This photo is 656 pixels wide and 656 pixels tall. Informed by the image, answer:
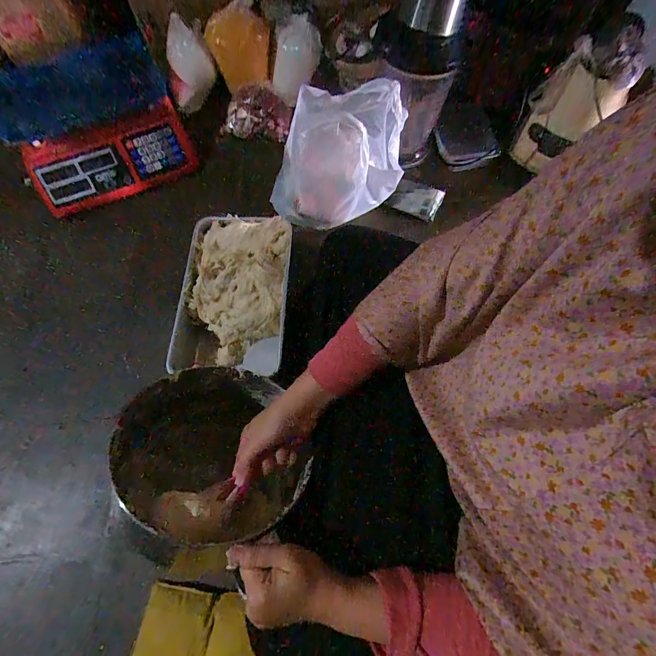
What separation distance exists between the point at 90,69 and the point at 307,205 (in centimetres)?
47.9

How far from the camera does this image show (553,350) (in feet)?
0.729

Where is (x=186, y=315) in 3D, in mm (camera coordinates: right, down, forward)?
(-239, -22, 587)

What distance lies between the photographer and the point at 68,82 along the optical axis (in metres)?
0.648

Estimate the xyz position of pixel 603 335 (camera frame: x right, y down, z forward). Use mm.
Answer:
(157, 4, 197)

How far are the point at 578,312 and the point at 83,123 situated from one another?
883 mm

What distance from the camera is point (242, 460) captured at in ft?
1.290

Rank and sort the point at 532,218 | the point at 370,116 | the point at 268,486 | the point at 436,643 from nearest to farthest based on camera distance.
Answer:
the point at 532,218, the point at 436,643, the point at 268,486, the point at 370,116

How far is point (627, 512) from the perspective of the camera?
18.8cm

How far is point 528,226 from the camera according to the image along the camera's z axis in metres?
0.235

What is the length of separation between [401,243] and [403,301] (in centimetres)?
36.0

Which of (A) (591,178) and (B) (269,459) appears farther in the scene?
(B) (269,459)

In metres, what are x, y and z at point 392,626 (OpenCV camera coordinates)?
(0.059, 0.274, 0.318)

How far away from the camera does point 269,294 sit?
0.584m

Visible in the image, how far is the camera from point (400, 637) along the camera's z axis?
1.033 ft

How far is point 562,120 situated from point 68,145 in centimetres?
98.4

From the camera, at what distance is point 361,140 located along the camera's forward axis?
1.627ft

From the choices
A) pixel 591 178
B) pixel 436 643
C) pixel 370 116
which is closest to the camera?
pixel 591 178

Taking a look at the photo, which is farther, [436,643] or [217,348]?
[217,348]

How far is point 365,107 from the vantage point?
56.8 centimetres

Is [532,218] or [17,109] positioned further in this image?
[17,109]

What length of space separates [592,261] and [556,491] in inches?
5.62

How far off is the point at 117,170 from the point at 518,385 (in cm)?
85.0
